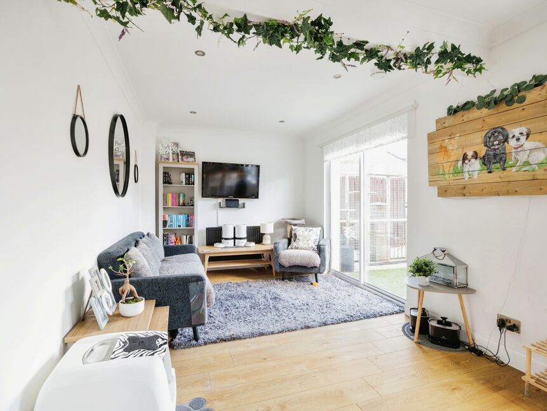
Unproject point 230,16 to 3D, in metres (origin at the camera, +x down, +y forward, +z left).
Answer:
(-1.04, 1.61, 0.24)

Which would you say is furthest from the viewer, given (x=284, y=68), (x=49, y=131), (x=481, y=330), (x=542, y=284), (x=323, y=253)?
(x=323, y=253)

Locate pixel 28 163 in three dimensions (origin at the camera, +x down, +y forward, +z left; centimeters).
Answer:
(-18, 123, 102)

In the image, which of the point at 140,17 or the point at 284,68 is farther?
the point at 284,68

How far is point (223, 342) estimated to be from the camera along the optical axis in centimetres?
254

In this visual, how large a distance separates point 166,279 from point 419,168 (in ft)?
8.67

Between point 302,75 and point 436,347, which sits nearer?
point 436,347

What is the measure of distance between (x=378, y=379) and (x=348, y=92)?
2.93 meters

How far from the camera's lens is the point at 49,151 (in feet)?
4.65

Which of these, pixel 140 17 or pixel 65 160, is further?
pixel 140 17

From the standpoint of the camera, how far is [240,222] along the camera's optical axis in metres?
5.43

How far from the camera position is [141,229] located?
4.39 m

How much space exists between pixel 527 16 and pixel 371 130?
1.84 meters

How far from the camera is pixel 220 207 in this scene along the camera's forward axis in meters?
5.30

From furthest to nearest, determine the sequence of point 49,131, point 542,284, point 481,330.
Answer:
1. point 481,330
2. point 542,284
3. point 49,131

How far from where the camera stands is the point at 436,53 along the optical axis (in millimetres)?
2024

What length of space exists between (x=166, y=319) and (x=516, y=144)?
2720mm

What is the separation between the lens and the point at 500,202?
2236mm

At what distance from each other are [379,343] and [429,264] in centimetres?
81

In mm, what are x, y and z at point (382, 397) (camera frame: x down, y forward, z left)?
(1208, 1828, -688)

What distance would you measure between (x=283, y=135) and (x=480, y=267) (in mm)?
4075

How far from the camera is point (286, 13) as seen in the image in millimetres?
1659

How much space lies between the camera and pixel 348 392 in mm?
1875
